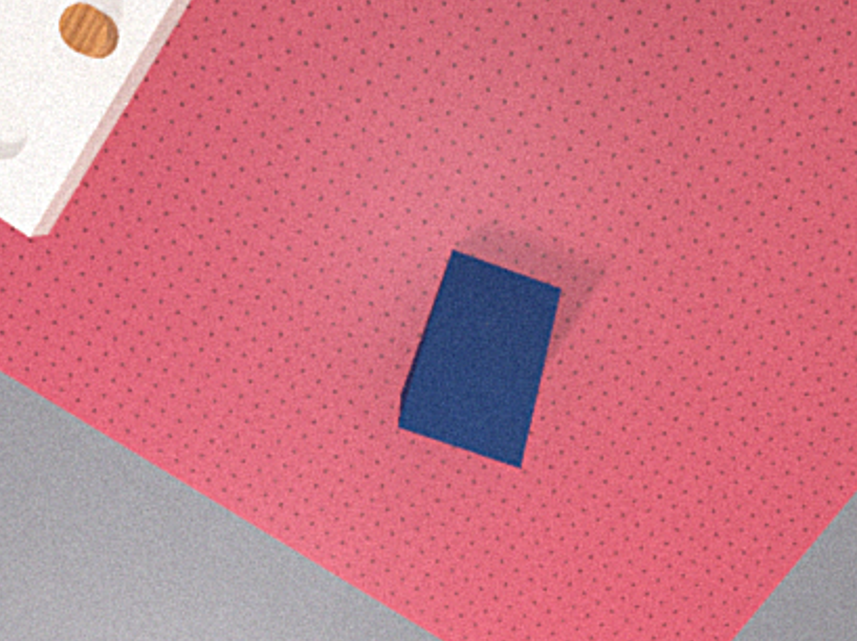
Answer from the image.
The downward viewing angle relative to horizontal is 82°.
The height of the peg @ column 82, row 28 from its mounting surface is 1.5 centimeters.
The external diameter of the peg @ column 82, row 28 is 2.0 centimeters.
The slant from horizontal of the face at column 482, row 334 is 39°.
